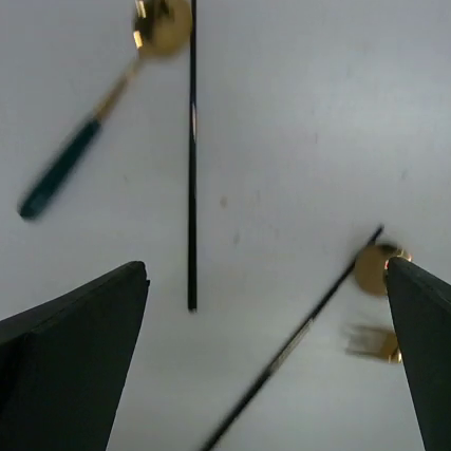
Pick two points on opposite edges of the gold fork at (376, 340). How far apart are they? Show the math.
Real span ≈ 2.6 cm
Edge pixels: (373, 358), (380, 325)
Span in pixels = √((380 - 373)² + (358 - 325)²) = 34 px
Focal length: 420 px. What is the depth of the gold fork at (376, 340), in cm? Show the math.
Distance from the camera = focal length × real span / span in pixels = 420 × 2.6 / 34 = 32.1 cm
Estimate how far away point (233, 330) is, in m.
0.302
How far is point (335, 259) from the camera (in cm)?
29.9
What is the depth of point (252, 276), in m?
0.299
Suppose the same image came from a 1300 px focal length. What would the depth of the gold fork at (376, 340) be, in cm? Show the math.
Distance from the camera = focal length × real span / span in pixels = 1300 × 2.6 / 34 = 99.4 cm
